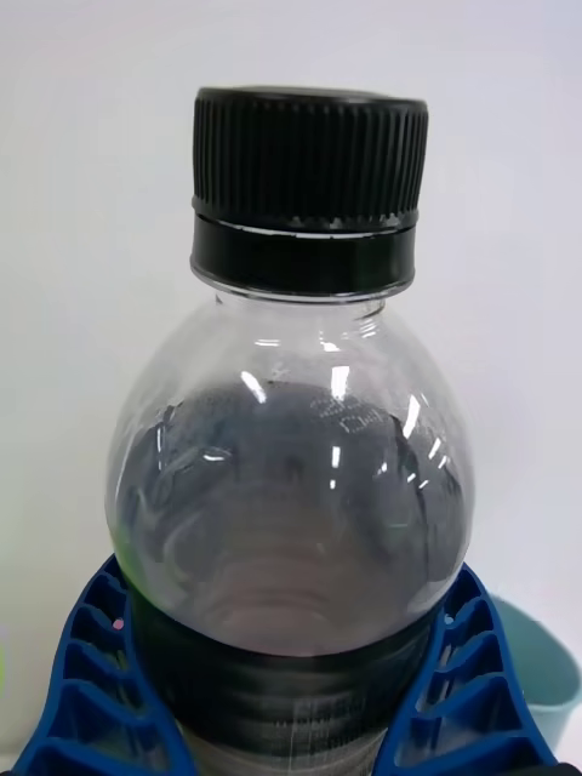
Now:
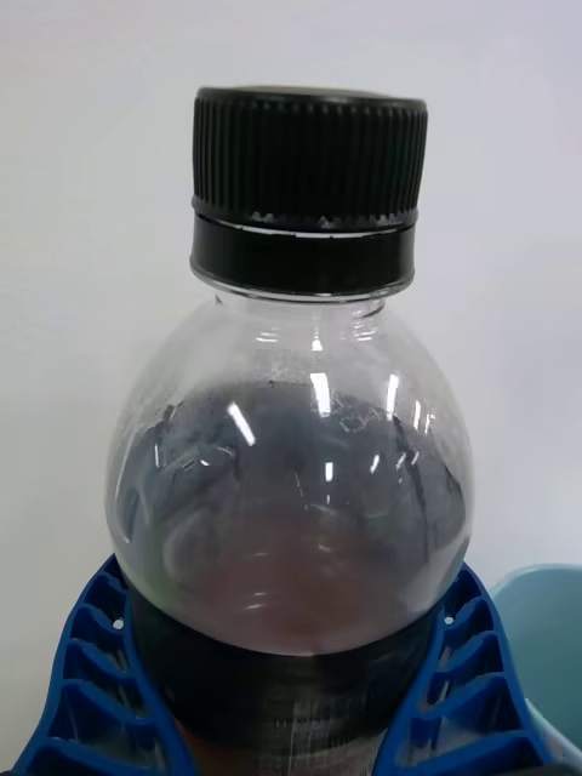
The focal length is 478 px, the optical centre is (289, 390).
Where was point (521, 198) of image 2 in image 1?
[446, 332]
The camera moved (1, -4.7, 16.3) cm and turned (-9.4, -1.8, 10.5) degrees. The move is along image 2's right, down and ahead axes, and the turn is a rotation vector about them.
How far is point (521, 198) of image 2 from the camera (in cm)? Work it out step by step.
In image 1: (446, 332)
Lens distortion: small
With the camera's turn undone = (446, 332) rotated by (9.4, 1.8, -10.5) degrees = (448, 218)
Parallax in x = 448 − 521 = -73 px
Pixels from centre = 448 − 289 = 159 px
Depth = (focal length × move right − pixels from centre × move ahead) / parallax = (478 × 1 − 159 × 16.3) / (-73) = (478 − 2591.7) / (-73) = -2113.7 / (-73) = 29.0 cm
